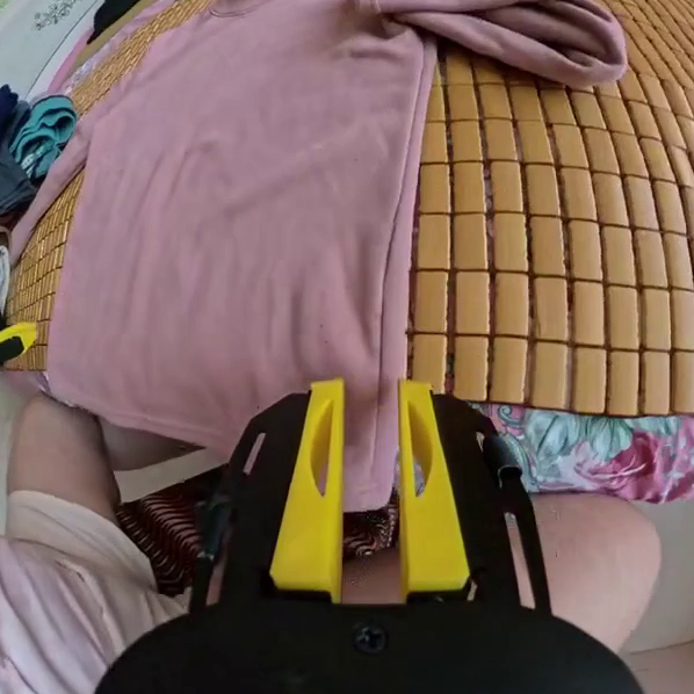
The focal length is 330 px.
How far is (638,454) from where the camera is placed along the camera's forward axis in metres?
0.174

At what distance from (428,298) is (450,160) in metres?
0.120

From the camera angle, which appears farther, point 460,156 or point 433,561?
point 460,156

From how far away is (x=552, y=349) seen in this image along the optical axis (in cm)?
20.0

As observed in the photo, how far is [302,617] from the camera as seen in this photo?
43 millimetres

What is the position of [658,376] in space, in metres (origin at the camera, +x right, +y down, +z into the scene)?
(0.225, 0.015, 0.168)

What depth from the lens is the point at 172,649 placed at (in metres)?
0.036

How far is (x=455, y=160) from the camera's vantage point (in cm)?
23.2

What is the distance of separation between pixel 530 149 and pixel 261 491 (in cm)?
29.3

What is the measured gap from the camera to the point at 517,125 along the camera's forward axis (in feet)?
0.710

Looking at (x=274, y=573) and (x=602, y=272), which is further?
(x=602, y=272)

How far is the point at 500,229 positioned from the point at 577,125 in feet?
0.433

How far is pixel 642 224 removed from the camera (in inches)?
6.98

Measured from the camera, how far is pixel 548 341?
20.1cm

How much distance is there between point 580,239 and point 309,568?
10.22 inches

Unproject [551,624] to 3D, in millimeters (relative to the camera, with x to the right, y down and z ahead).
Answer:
(35, 47, 36)

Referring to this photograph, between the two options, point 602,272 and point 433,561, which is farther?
point 602,272

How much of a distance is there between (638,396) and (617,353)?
36 mm

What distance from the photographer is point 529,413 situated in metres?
0.204

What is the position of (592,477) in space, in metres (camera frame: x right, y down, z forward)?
(0.186, 0.095, 0.190)
